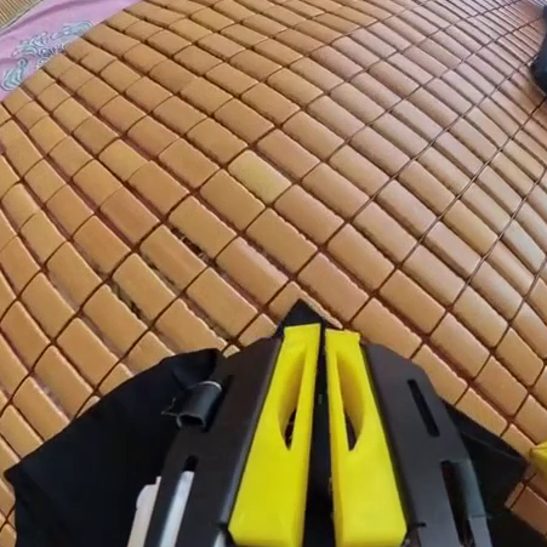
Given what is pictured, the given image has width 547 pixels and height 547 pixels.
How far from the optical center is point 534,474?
135mm

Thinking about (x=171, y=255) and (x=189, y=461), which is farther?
(x=171, y=255)

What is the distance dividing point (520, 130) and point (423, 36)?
0.12 m

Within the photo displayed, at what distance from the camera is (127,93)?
227 millimetres

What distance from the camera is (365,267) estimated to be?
0.18 metres

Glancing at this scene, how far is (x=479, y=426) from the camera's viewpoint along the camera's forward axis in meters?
0.15

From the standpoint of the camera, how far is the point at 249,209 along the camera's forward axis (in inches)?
7.56

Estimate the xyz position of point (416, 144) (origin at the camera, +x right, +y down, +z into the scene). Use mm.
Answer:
(92, -89, 209)

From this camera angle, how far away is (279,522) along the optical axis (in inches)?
2.19

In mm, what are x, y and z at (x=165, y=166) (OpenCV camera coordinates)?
(-66, -65, 203)

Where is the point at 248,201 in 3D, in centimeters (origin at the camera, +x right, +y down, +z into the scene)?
(-1.5, -4.0, 19.4)

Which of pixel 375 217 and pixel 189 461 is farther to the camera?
pixel 375 217

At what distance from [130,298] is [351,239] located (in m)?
0.12

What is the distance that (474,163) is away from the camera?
0.676ft

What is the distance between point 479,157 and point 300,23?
0.614 feet

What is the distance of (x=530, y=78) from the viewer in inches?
9.78

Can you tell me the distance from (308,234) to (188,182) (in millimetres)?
77

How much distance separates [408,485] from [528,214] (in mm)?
219

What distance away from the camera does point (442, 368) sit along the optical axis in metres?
0.16

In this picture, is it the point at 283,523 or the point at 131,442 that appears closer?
the point at 283,523

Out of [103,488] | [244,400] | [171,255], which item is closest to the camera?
[244,400]

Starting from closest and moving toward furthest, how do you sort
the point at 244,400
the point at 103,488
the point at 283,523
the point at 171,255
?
the point at 283,523
the point at 244,400
the point at 103,488
the point at 171,255

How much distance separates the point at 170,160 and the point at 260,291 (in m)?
0.10
